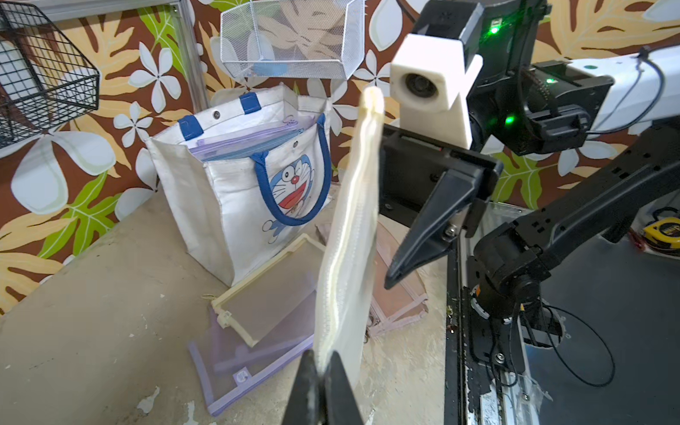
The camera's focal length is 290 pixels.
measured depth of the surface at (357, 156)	4.9 inches
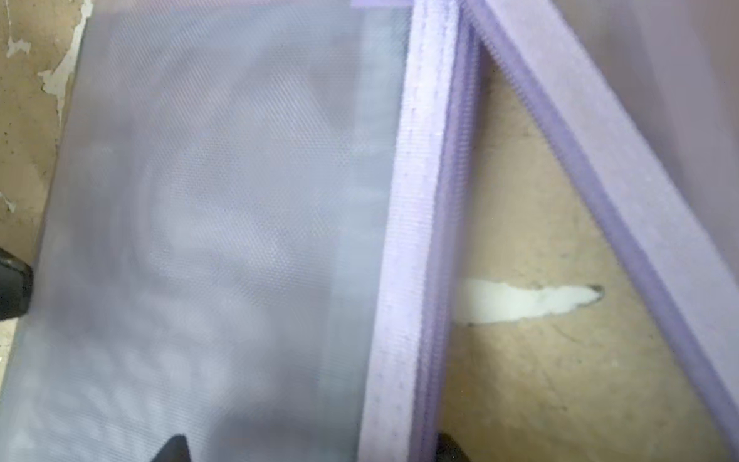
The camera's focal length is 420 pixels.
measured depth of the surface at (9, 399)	5.3 inches
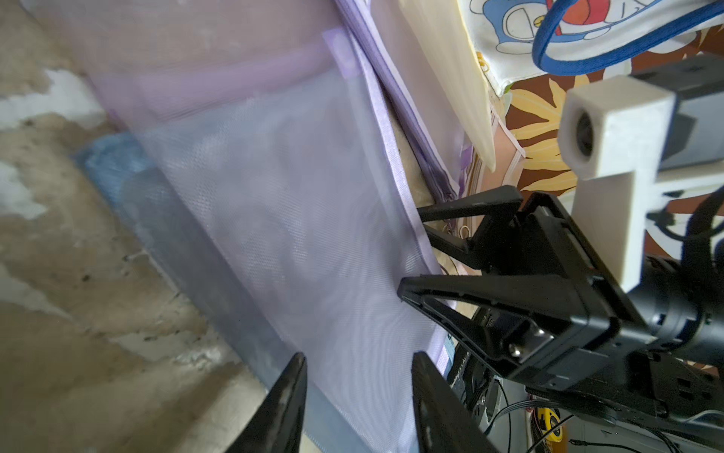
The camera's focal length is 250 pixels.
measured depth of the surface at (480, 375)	11.8 inches
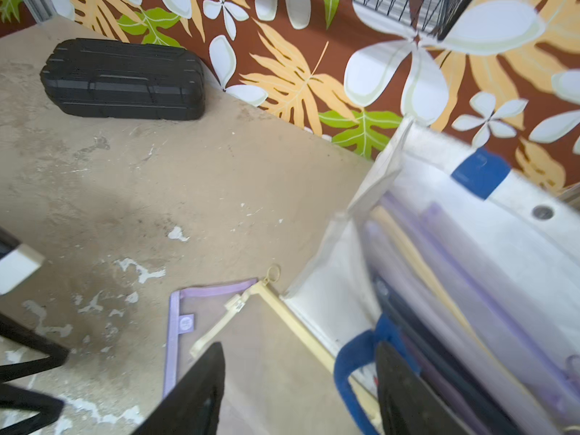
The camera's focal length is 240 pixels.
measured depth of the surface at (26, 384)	11.0 inches
